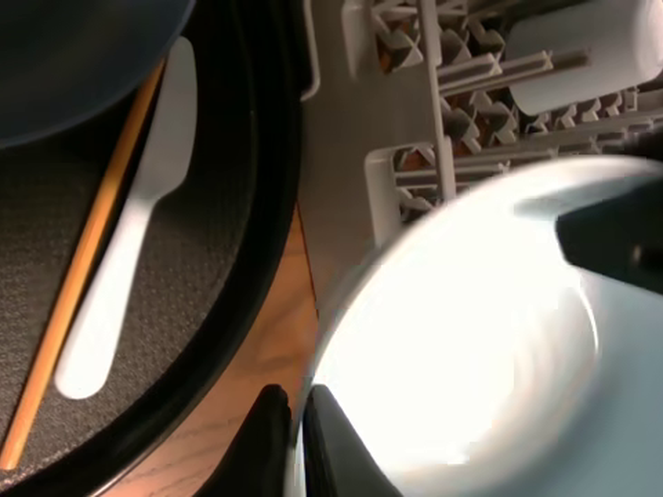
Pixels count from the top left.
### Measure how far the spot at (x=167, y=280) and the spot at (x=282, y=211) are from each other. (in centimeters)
approx. 6.8 cm

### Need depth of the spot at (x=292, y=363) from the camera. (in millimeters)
approx. 274 mm

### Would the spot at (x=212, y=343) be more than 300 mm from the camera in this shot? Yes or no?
no

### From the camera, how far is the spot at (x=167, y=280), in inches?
approx. 8.4 in

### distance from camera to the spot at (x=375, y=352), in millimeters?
approx. 113 mm

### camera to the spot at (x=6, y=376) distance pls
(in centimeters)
approx. 17.2 cm

